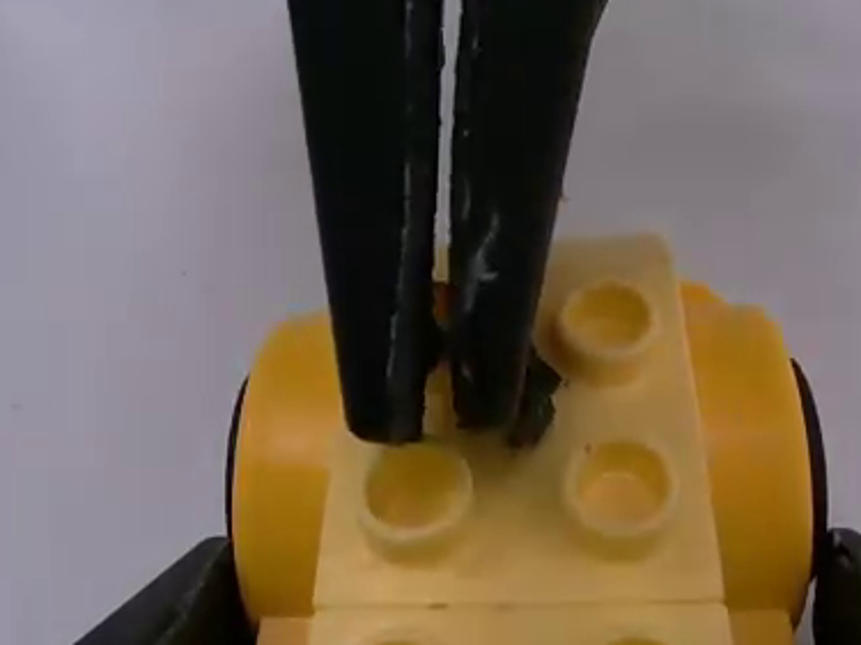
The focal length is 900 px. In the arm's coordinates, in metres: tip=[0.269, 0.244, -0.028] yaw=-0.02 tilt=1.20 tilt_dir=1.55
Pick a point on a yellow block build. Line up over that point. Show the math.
Yellow block build: at (520, 584)
Going straight down, the gripper lands at: (535, 588)
Gap right in the image ≈ -0.001 m
Gap up in the image ≈ -0.011 m
Image right, in the arm's axes = (cos(yaw), sin(yaw)) = (cos(-0.02), sin(-0.02)) = (1.000, -0.020)
Image up, in the arm's axes = (-sin(yaw), cos(yaw)) = (0.020, 1.000)
Move = gap right * image right + gap up * image up = -0.001 * (1.000, -0.020) + (-0.011) * (0.020, 1.000) = (-0.001, -0.011) m
Target = tip + move = (0.269, 0.244) + (-0.001, -0.011) = (0.268, 0.233) m
Length of the move = sqrt((-0.001)^2 + (-0.011)^2) = 0.011 m
Already lined up (within 0.02 m)? 0.011 < 0.02, so yes
